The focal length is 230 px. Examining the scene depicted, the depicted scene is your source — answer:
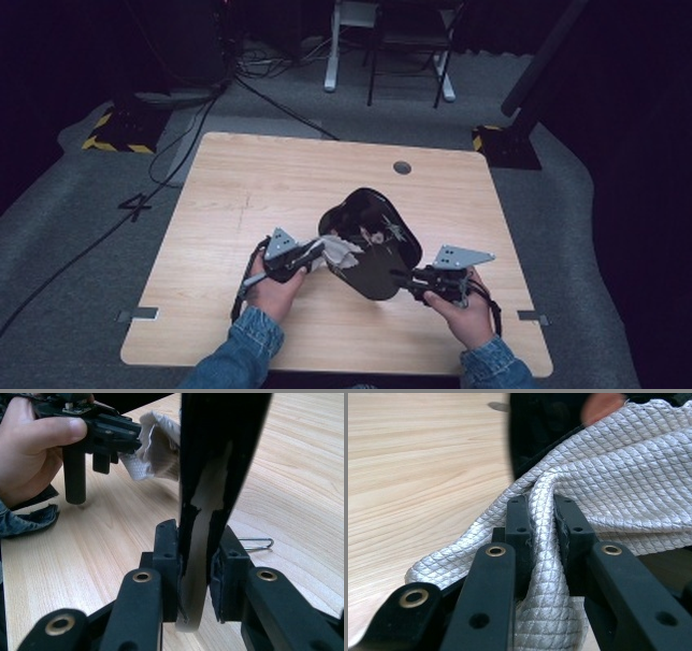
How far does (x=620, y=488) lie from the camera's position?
0.107 m

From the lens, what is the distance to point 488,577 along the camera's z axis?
6.3cm

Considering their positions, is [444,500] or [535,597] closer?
[535,597]

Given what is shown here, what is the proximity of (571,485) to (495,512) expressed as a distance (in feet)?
0.130

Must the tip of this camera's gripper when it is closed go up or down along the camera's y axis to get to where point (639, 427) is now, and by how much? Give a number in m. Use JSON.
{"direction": "up", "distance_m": 0.037}

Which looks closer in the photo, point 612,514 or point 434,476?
point 612,514

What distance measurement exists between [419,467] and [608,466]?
18.9cm

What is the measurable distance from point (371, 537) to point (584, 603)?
150 millimetres

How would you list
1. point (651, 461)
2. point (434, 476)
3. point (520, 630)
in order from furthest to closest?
point (434, 476) → point (651, 461) → point (520, 630)

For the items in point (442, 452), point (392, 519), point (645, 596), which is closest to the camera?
point (645, 596)

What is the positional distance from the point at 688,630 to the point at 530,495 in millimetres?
76

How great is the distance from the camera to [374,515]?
0.176 metres

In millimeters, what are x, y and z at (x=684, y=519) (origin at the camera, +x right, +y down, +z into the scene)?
(71, -1, 100)

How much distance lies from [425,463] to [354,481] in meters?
0.064

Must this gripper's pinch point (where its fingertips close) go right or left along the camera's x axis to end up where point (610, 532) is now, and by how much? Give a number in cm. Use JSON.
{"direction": "right", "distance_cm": 3.8}

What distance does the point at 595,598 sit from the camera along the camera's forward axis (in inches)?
2.90

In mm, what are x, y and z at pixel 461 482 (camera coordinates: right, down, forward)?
(-57, -38, 227)

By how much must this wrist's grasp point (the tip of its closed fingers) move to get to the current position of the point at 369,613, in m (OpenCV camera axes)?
(-0.087, 0.054, 0.019)

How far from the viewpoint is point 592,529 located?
8.0 cm

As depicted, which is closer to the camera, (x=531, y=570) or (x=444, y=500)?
(x=531, y=570)

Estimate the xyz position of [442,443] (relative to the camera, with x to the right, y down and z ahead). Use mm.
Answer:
(-91, -91, 273)

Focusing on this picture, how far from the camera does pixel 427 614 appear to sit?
56 millimetres

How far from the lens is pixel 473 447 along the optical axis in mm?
283

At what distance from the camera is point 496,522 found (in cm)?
11.7

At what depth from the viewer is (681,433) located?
0.097 metres

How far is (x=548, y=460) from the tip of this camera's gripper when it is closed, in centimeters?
2.8
